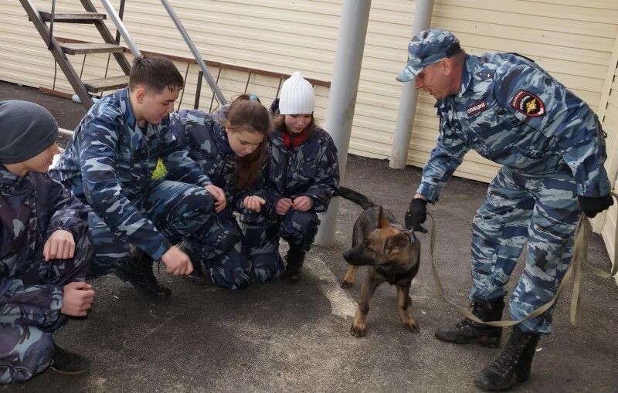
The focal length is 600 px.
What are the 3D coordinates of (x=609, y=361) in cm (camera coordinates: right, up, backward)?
(179, -98, -354)

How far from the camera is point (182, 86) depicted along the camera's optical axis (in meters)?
3.29

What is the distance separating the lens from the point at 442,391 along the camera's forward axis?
3.10m

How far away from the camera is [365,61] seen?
7.55 meters

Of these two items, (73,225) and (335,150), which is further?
(335,150)

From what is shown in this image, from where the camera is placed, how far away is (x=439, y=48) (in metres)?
2.96

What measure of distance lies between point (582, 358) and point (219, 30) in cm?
628

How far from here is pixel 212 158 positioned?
3852 mm

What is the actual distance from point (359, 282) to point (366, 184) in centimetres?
270

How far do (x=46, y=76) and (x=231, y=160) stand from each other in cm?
670

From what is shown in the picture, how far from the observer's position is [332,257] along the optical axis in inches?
184

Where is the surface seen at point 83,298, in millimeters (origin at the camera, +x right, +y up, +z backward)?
(-1023, -462, -2699)

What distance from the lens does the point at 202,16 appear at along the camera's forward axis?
26.7 ft

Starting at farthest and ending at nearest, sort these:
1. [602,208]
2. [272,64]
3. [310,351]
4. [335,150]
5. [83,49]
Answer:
1. [272,64]
2. [83,49]
3. [335,150]
4. [310,351]
5. [602,208]

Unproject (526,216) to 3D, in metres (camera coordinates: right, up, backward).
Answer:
(1.23, -0.11, -3.38)

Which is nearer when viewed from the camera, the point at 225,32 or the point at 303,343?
the point at 303,343

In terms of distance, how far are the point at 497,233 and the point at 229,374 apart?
1706mm

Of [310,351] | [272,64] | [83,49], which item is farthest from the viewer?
[272,64]

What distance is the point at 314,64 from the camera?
779 cm

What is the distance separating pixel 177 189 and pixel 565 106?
2.19 m

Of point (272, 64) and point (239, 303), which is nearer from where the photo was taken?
point (239, 303)

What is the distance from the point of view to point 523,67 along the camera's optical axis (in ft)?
9.59

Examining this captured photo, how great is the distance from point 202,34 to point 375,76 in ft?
8.20
